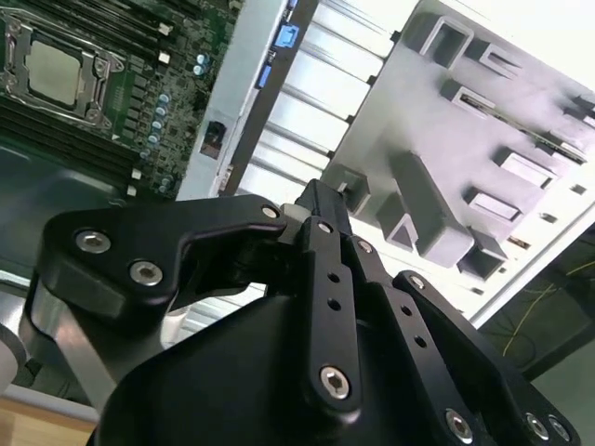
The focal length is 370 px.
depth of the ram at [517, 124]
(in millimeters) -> 338 mm
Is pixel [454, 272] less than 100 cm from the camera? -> yep
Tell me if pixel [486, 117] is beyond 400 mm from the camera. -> nope
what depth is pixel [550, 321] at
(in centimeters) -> 160.5 cm
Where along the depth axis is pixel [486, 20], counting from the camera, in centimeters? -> 30.1 cm
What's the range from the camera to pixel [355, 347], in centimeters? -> 7.5 cm
